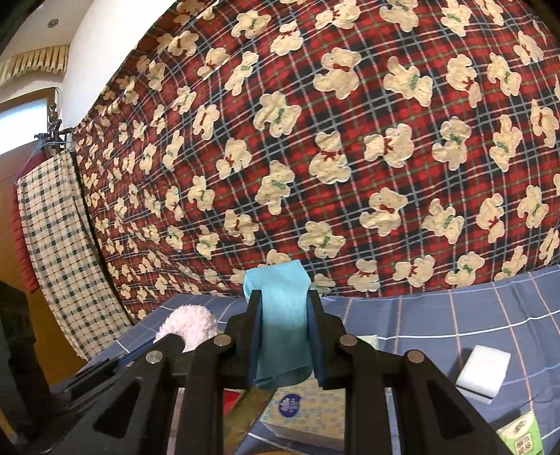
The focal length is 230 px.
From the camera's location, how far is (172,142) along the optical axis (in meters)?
0.407

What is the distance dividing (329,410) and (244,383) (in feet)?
0.486

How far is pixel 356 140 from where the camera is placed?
0.277m

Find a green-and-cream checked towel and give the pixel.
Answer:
(56, 250)

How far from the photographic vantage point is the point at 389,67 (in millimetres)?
217

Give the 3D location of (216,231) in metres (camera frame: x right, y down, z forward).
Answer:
(-0.125, 0.007, 0.435)

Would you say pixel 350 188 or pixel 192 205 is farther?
pixel 192 205

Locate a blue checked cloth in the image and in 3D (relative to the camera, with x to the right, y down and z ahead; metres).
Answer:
[463, 316], at (0.266, 0.125, 0.225)

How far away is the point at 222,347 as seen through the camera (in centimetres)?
7.0

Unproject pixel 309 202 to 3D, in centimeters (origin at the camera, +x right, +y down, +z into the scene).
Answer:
(4.4, -3.8, 33.8)

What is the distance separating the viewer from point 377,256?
33.4 cm

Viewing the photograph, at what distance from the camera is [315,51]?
23.9 cm

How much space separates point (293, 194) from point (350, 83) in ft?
0.612

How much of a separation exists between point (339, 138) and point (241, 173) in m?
0.165

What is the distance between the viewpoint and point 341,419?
5.18 inches

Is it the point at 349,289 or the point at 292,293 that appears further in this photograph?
the point at 349,289

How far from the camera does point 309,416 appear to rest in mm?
144

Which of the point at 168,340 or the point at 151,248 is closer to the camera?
the point at 168,340

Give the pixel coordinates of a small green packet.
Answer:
(522, 441)

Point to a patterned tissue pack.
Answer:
(309, 412)

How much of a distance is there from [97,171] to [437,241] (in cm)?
100.2

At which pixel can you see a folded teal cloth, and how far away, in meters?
[280,316], 0.103 meters
